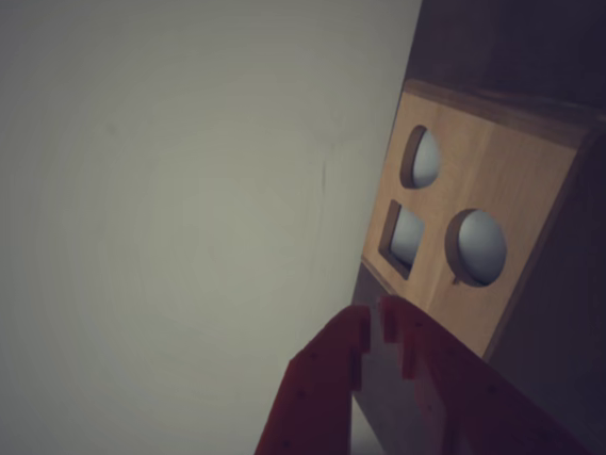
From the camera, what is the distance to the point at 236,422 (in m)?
0.356

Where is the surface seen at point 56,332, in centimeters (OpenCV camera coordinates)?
(-9.8, 4.2, 36.7)

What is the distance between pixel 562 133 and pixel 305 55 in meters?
0.094

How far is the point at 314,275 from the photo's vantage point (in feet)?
1.087

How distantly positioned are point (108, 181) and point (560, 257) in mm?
172

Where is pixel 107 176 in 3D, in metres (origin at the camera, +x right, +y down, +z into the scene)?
(-0.075, -0.020, 0.349)

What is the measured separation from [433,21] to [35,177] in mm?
164

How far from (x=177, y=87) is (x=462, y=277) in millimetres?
128

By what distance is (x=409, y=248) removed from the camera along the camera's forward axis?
29.9cm

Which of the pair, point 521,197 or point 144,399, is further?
point 144,399

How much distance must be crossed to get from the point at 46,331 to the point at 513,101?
0.203m

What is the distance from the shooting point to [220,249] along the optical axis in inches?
13.42

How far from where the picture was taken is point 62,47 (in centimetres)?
34.5

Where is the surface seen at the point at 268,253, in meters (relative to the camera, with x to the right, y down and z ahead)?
(-0.013, 0.009, 0.335)

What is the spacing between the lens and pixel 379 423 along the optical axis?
32.0cm

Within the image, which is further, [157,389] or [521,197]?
[157,389]

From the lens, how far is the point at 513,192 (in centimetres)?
28.0

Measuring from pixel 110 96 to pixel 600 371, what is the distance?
0.199 meters

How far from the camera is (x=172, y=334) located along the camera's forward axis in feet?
1.158

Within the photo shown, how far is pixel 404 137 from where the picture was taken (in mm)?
304
